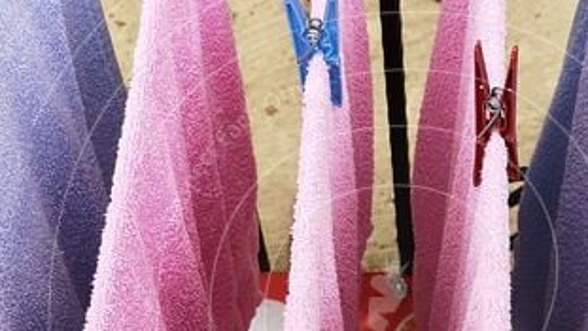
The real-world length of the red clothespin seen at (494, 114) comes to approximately 7.0 cm.
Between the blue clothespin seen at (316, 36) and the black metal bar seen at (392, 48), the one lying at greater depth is the black metal bar.
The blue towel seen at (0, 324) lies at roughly 101.5 cm from the camera.
